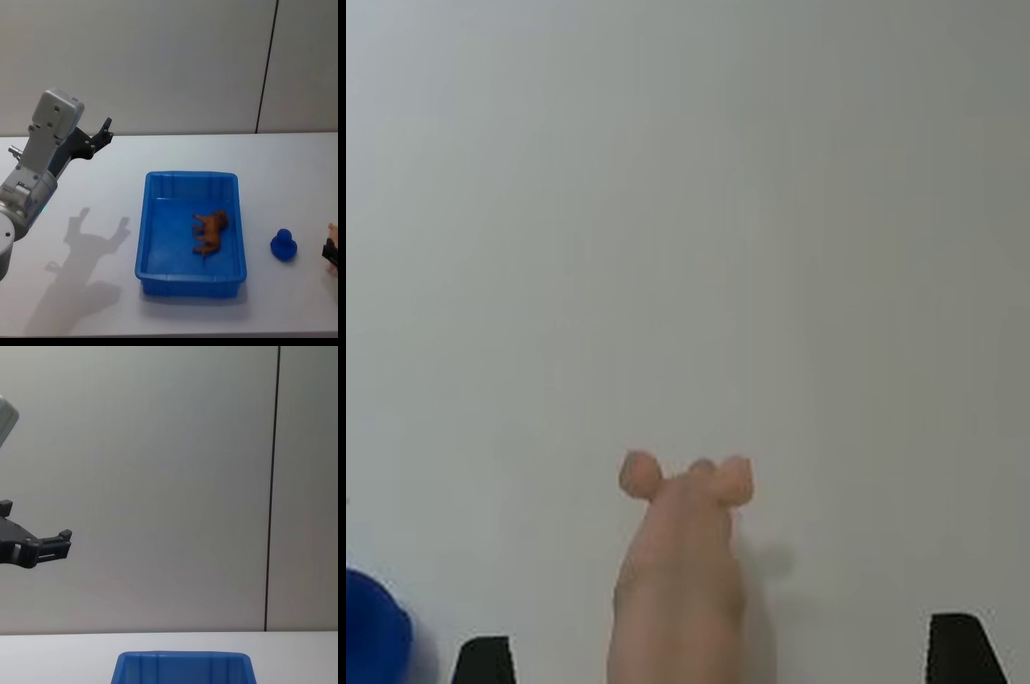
From this vantage point, how far off is the pale pink pig-shaped plastic doll near x=675, y=660? (Unit: cm)
=> 20
Depth order question: does the point at x=420, y=539 come after the point at x=1023, y=103 going away from the camera? (Y/N)
=> N.
The pale pink pig-shaped plastic doll near x=675, y=660 is how far from the point at x=775, y=213? (Unit: cm)
=> 19
How far is the point at x=434, y=127 from where the picture was taken? (Unit: cm)
=> 40
Could you tell me how far apart the point at x=1023, y=103 and the point at x=420, y=539 really are? (Unit: cm)
=> 28
Identify whichever of the point at x=923, y=11 and the point at x=640, y=217 lies farther from the camera.
=> point at x=923, y=11
If I'm looking through this camera, how far away is the point at x=359, y=647? (Unit: cm)
=> 23
The point at x=775, y=213 — depth? (Unit: cm)
=> 35
